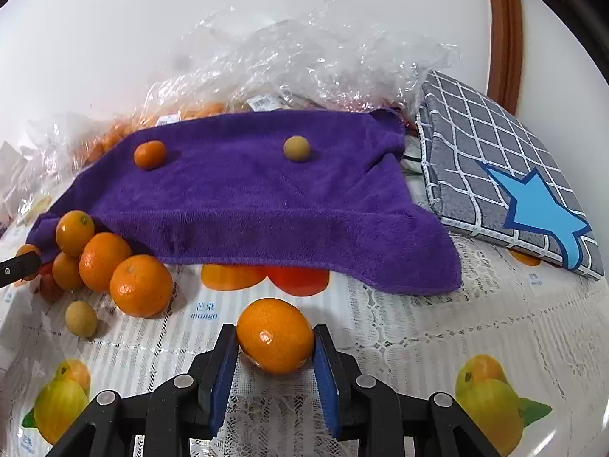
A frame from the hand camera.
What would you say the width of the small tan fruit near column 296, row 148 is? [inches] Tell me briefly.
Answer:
That'd be about 1.0 inches.
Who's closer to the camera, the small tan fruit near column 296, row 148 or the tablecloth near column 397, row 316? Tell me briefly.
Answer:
The tablecloth is closer.
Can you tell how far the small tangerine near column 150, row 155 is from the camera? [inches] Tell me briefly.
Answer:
It's 10.3 inches away.
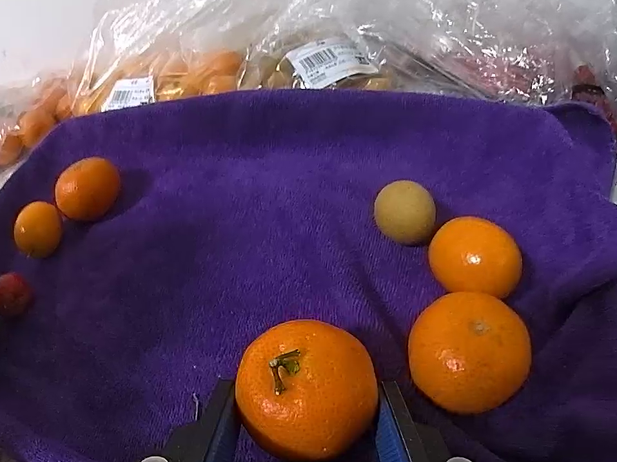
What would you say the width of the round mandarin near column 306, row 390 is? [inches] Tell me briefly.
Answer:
That'd be about 1.5 inches.
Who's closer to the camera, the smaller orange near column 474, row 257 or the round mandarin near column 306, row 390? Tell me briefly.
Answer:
The round mandarin is closer.
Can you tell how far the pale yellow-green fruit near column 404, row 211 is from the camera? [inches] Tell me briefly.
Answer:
It's 6.1 inches away.
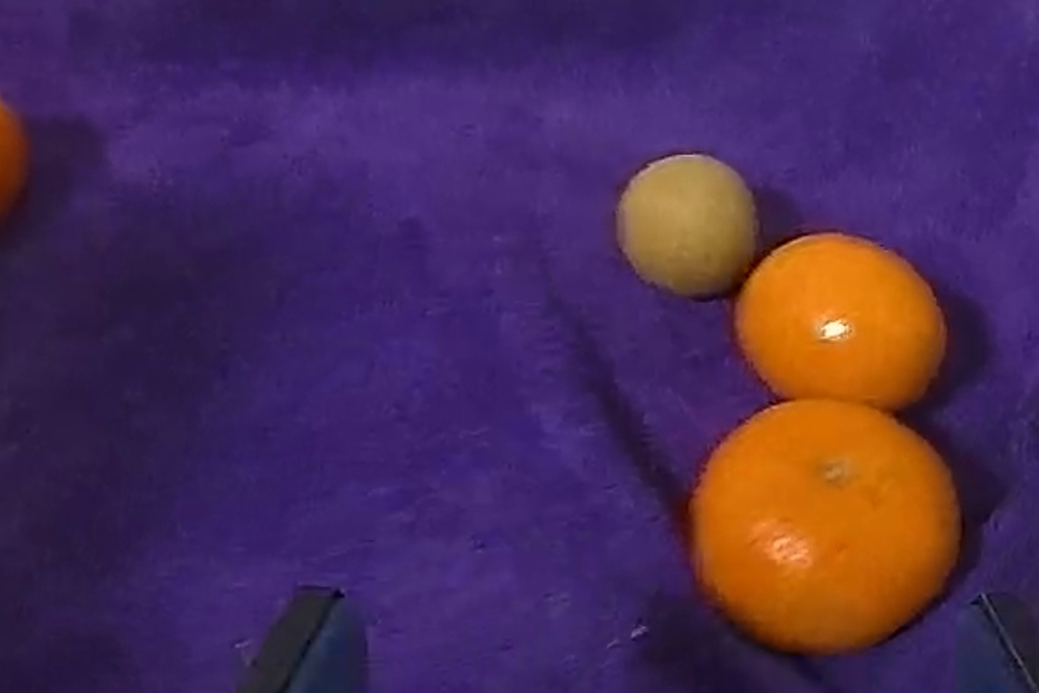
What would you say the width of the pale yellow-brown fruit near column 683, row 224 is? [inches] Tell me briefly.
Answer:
That'd be about 1.1 inches.
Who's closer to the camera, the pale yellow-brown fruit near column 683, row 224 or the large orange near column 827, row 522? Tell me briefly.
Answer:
The large orange is closer.
